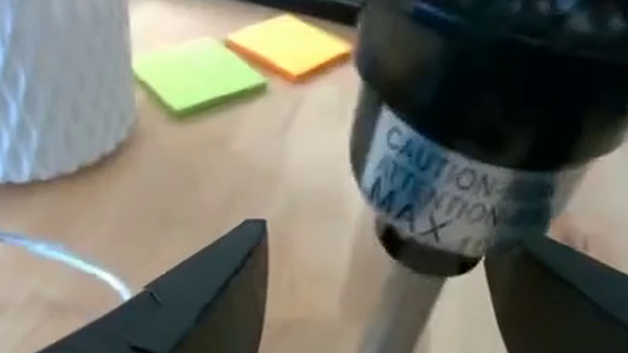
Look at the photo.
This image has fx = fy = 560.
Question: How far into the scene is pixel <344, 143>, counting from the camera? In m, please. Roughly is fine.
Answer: 0.37 m

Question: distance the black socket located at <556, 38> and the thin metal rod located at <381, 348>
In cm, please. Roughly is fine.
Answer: 6 cm

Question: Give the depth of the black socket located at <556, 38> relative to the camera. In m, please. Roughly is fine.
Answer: 0.05 m

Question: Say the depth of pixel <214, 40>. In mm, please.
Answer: 442 mm

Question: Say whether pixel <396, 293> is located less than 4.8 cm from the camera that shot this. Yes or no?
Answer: No

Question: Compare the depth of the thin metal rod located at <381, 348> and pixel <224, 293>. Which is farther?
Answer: The thin metal rod located at <381, 348>

